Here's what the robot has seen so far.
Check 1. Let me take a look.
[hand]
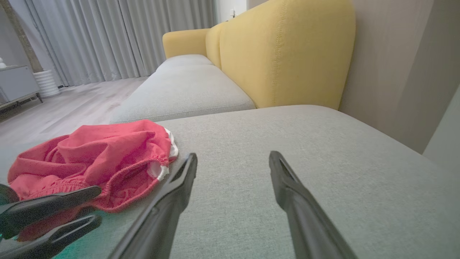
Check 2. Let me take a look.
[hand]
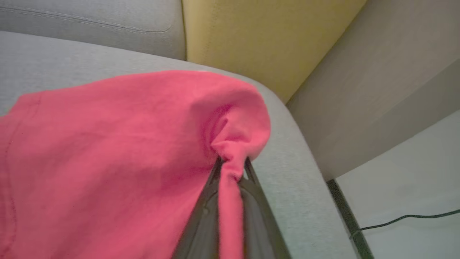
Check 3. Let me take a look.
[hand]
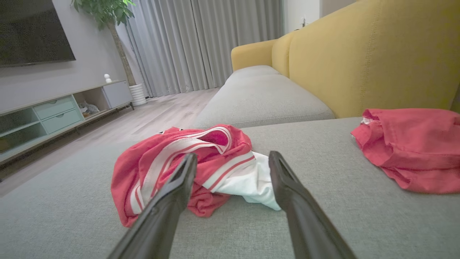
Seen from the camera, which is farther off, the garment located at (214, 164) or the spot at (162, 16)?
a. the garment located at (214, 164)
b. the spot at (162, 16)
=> b
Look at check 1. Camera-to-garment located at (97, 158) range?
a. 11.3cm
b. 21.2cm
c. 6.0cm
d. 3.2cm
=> b
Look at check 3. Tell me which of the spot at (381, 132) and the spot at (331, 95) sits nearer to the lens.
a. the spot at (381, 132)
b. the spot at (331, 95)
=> a
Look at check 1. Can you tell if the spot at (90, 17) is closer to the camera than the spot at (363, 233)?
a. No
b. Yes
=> a
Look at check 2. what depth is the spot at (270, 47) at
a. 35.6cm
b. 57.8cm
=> a
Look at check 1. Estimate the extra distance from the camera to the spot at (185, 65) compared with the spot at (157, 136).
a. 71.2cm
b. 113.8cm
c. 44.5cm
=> b
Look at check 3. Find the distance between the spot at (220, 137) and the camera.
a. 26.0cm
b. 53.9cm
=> a
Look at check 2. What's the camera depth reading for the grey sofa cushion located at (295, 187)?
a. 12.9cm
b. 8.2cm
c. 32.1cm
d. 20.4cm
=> d
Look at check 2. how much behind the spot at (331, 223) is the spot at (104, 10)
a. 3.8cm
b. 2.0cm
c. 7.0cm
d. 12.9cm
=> d
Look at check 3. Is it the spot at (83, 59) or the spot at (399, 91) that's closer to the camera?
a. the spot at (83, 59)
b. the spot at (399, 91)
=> b
